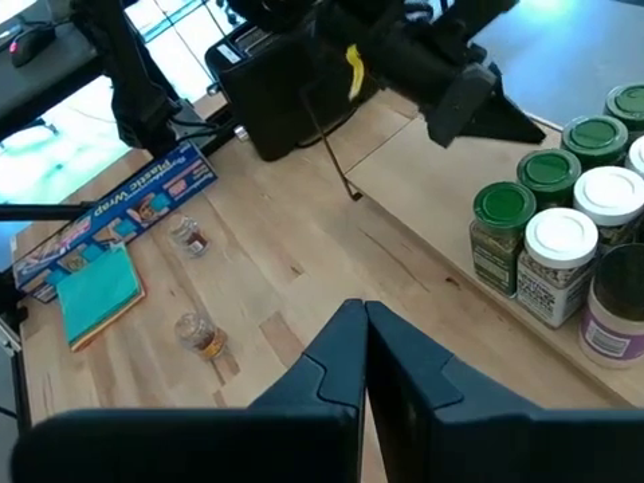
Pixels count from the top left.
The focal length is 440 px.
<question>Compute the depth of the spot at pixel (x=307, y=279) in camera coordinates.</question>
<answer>54.5 centimetres</answer>
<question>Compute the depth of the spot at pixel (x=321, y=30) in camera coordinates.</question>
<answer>34.7 centimetres</answer>
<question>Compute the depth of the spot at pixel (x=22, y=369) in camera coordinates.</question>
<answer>63.5 centimetres</answer>
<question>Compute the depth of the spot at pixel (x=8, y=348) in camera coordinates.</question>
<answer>66.3 centimetres</answer>
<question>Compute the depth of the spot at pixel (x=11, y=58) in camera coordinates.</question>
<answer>104.0 centimetres</answer>
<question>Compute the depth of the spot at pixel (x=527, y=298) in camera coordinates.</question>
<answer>36.4 centimetres</answer>
